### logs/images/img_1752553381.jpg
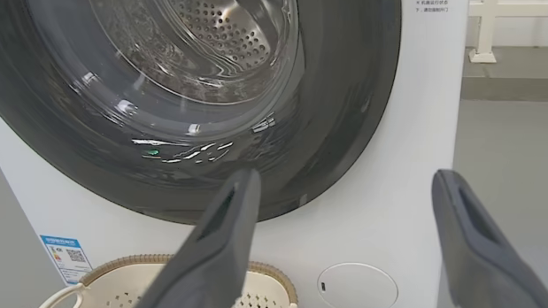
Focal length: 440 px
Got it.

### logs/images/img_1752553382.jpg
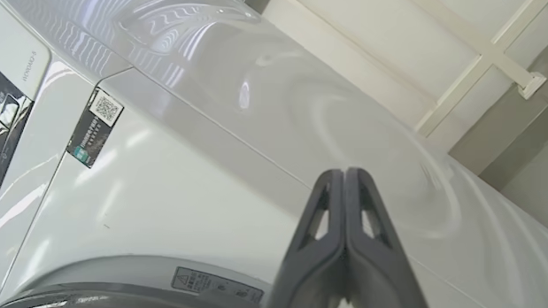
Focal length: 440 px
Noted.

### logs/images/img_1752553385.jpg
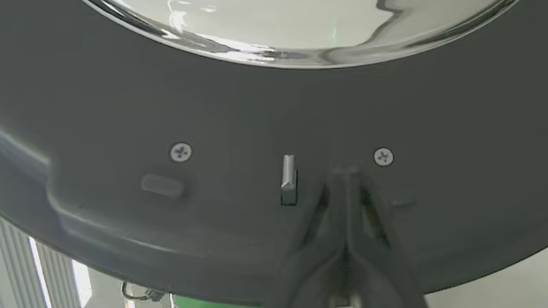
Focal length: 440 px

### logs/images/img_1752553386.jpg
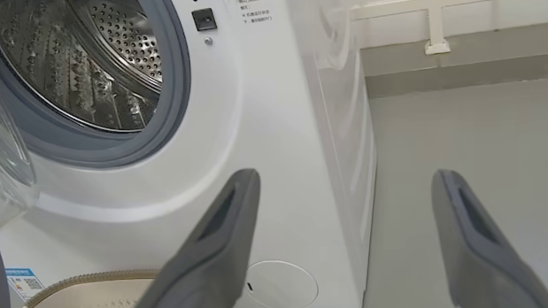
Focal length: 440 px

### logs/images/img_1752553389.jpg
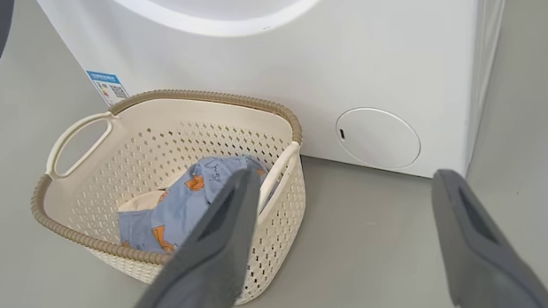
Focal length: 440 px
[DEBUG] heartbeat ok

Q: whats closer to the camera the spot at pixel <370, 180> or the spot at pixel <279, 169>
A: That would be the spot at pixel <279, 169>.
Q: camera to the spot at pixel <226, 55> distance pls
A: The spot at pixel <226, 55> sits about 51.5 cm away.
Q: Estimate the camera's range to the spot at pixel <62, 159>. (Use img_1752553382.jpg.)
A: I'd say 35.1 cm.
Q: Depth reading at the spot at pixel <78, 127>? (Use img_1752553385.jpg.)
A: Somewhere near 11.7 cm.
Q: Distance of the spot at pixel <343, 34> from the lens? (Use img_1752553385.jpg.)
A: The spot at pixel <343, 34> sits about 12.8 cm away.
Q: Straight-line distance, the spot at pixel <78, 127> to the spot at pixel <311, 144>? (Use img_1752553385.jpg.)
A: Around 5.9 cm.
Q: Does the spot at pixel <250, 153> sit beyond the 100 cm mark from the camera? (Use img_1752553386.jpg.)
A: no
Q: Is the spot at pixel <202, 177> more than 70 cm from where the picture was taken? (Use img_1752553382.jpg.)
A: no
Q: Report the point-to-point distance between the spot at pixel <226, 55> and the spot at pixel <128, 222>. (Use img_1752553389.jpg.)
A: Close to 24.7 cm.
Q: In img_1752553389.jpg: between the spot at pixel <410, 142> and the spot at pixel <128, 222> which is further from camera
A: The spot at pixel <128, 222> sits farther back.
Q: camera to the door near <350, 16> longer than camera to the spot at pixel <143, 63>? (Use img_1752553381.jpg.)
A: no
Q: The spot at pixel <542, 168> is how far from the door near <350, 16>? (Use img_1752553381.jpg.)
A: It comes to 71.9 cm.
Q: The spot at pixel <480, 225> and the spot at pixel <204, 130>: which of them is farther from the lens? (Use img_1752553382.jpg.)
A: Farther: the spot at pixel <480, 225>
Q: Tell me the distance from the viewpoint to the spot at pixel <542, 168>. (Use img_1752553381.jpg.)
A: Approximately 84.9 cm.
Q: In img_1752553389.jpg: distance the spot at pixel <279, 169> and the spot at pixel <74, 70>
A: Around 74.0 cm.
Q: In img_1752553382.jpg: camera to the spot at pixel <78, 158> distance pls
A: About 34.5 cm.
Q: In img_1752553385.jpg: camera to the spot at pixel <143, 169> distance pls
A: The depth is 11.3 cm.
